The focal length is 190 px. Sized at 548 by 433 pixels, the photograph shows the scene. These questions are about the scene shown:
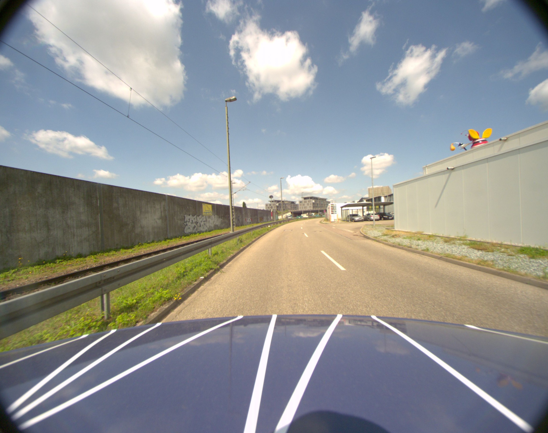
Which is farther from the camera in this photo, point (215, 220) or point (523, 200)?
point (215, 220)

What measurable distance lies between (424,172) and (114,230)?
2094 centimetres

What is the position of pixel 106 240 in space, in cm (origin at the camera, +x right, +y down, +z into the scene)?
(-1000, 126, 1140)

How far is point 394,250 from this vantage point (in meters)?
8.97

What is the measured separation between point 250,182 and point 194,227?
11.4 meters

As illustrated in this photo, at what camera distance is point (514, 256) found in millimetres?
5833

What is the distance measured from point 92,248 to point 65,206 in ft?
8.26

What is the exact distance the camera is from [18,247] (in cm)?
772

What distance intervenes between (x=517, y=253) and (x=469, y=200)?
9.14 feet

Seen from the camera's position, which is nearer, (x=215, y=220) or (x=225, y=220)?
(x=215, y=220)

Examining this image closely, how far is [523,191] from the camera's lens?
616 centimetres

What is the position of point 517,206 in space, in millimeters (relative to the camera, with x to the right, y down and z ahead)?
(7992, -388, 6359)

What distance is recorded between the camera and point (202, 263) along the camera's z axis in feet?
20.8

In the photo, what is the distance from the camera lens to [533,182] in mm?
5912

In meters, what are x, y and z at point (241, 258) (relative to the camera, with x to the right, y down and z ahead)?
(-1.37, 1.63, 7.83)

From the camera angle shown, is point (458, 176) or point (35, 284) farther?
point (458, 176)

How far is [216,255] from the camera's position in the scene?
7.53m

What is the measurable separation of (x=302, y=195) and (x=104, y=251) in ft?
212

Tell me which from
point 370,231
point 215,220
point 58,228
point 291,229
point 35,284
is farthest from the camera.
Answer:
point 215,220

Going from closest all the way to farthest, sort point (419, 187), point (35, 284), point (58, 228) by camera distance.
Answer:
1. point (35, 284)
2. point (58, 228)
3. point (419, 187)

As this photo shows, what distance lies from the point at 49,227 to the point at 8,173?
248 centimetres

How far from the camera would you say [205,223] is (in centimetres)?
2501

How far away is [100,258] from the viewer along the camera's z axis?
1032cm
